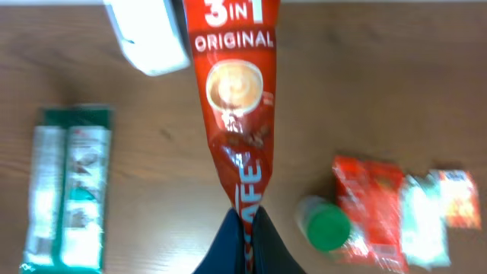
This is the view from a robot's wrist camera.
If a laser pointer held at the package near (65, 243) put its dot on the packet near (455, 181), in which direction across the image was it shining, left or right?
Right.

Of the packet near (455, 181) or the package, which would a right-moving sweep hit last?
The packet.

